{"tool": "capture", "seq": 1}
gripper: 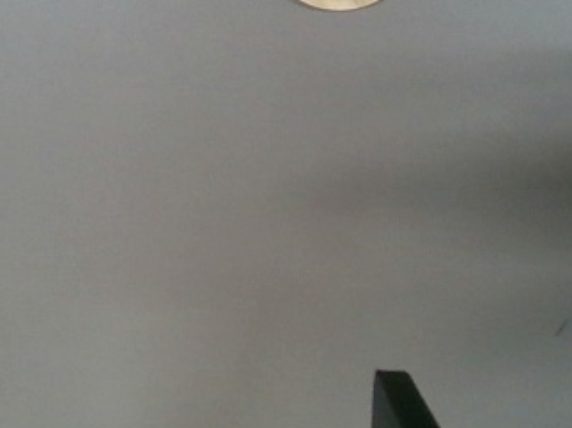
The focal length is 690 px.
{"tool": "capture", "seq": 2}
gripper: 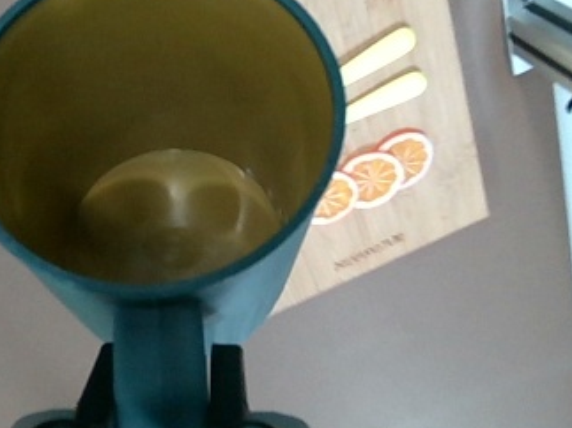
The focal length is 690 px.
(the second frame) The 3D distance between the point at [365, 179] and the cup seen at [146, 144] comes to 38.7 cm.
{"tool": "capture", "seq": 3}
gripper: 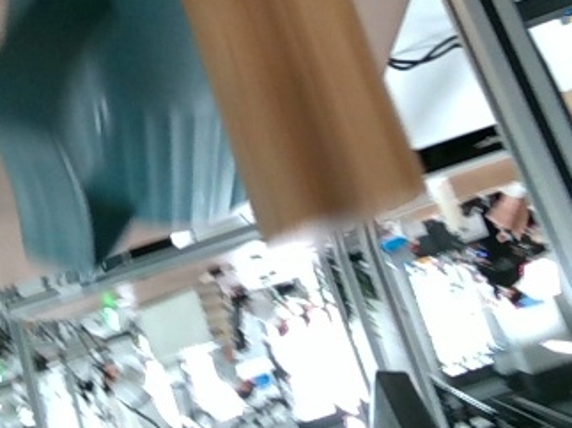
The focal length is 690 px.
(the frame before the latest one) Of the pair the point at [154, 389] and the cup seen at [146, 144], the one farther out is the cup seen at [146, 144].
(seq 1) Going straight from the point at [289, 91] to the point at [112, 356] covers 30.5 cm.
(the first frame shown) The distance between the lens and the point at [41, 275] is 63.1 cm.
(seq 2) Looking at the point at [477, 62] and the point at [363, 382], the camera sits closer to the point at [477, 62].
